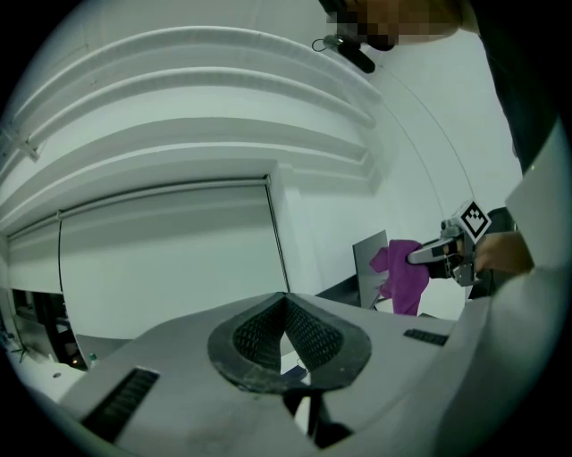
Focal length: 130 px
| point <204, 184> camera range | 0.743 m |
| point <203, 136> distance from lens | 0.633 m |
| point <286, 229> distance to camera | 0.785 m |
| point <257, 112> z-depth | 0.677 m |
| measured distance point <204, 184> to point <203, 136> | 0.294 m |
